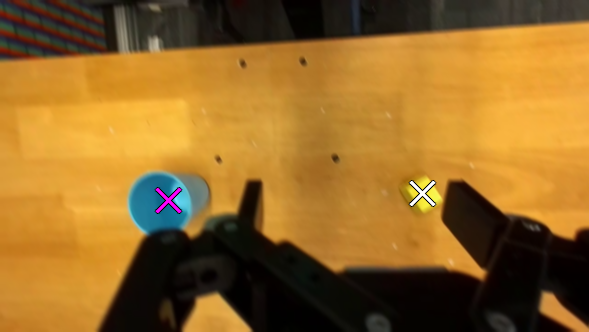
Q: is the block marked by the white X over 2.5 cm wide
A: Yes
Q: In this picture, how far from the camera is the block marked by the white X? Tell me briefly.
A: It's about 42.8 cm away.
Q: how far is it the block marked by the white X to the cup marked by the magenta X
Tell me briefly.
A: approx 35.2 cm
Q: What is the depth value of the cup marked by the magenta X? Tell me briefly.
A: Looks like 48.9 cm.
